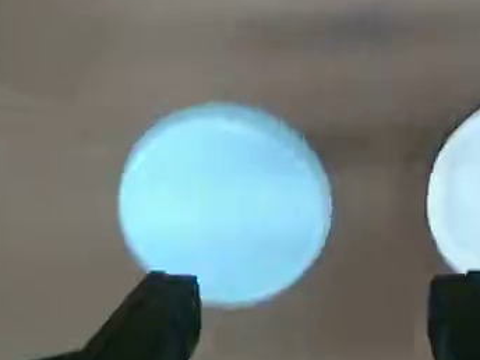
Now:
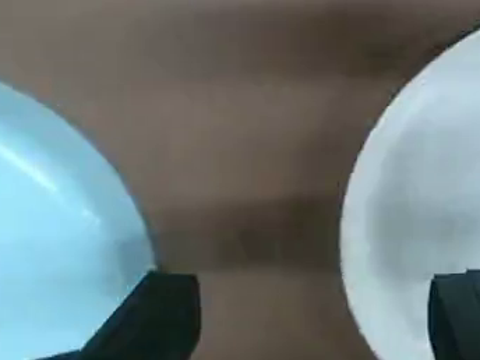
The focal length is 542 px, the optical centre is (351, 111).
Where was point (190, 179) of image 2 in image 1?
[354, 166]
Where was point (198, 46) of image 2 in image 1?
[365, 104]
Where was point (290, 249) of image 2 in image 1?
[399, 202]
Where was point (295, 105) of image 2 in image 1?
[407, 132]
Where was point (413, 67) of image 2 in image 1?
[464, 116]
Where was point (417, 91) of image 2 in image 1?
[466, 128]
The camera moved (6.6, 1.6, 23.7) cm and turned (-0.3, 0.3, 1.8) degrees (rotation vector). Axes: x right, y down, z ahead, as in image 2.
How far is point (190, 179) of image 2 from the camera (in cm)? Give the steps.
Match in image 1: (354, 166)
Lens distortion: small
Corrected for the turn = (354, 166) rotated by (0.3, -0.3, -1.8) degrees = (353, 163)
Shift in x = 353 - 190 = 163 px
Pixels from centre = 353 - 351 = 2 px
Depth = (focal length * move right - pixels from centre * move ahead) / shift = (542 * 6.6 - 2 * 23.7) / 163 = (3577.2 - 47.4) / 163 = 3529.8 / 163 = 21.7 cm
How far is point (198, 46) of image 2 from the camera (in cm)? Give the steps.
Match in image 1: (365, 104)
Lens distortion: small
Corrected for the turn = (365, 104) rotated by (0.3, -0.3, -1.8) degrees = (362, 101)
Shift in x = 362 - 198 = 164 px
Pixels from centre = 362 - 351 = 11 px
Depth = (focal length * move right - pixels from centre * move ahead) / shift = (542 * 6.6 - 11 * 23.7) / 164 = (3577.2 - 260.7) / 164 = 3316.5 / 164 = 20.2 cm
